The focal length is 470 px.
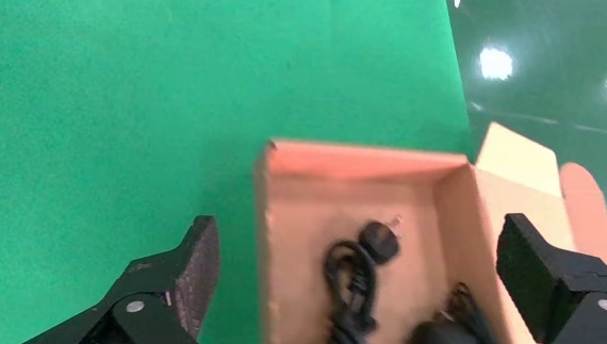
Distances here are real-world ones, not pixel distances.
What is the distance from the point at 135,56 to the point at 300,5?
0.17m

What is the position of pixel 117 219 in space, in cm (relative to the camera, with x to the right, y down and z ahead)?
(-12.7, 3.4, 32.6)

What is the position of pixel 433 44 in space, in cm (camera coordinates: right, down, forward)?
(14.3, -13.9, 51.2)

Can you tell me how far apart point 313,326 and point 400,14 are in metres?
0.35

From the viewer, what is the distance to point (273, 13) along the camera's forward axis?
45.0 centimetres

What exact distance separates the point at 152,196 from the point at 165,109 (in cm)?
7.3

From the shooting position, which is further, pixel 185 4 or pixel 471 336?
pixel 185 4

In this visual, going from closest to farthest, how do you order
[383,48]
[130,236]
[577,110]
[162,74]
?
[130,236], [162,74], [383,48], [577,110]

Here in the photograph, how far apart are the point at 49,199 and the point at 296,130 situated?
19.3 cm

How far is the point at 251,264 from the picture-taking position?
34.4cm

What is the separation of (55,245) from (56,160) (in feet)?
0.20

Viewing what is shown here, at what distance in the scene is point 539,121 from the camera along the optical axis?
1.718 feet

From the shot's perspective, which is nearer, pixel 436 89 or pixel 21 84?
pixel 21 84

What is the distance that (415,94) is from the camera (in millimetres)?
473

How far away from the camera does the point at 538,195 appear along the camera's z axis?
1.552ft

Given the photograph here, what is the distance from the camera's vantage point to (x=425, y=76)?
1.603 ft

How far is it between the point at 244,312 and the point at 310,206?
100 mm

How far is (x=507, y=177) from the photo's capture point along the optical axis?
0.47 meters

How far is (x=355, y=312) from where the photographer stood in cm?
32.7

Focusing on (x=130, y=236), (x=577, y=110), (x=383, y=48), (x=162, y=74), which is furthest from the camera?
(x=577, y=110)

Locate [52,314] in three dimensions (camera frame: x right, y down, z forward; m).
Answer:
(-0.155, 0.088, 0.289)

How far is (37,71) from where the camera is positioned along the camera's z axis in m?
0.35

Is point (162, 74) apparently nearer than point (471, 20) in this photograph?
Yes
